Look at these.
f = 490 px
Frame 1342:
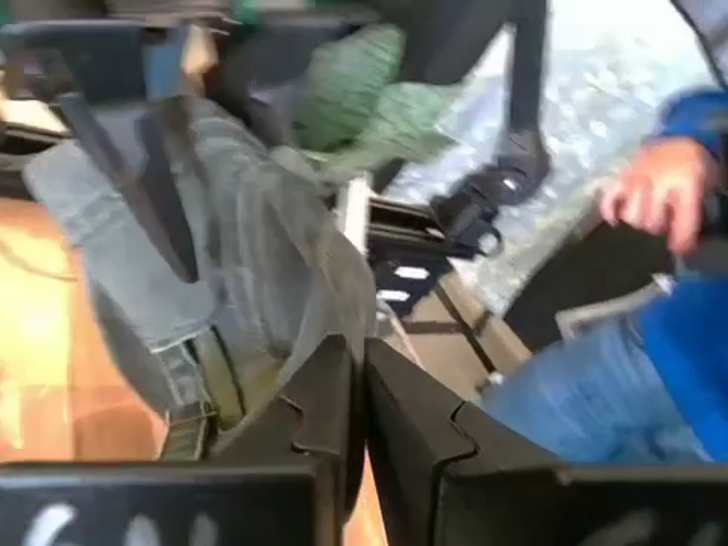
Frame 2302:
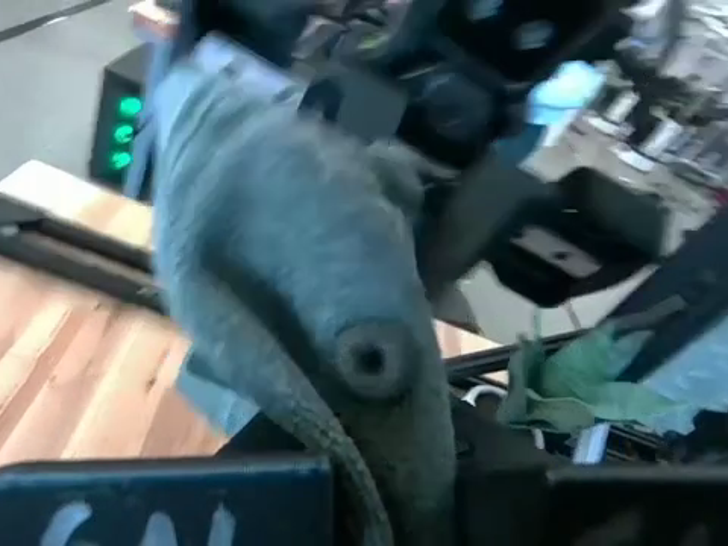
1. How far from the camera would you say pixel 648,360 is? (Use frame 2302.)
about 54.4cm
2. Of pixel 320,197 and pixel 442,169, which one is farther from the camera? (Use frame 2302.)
pixel 442,169
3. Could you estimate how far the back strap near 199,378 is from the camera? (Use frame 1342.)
about 15.0cm
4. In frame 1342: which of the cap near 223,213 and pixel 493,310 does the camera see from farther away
pixel 493,310
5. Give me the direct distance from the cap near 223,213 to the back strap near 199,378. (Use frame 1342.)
about 5.2cm
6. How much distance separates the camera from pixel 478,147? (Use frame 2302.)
about 18.5cm
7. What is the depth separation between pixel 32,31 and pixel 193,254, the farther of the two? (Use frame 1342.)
about 4.0cm
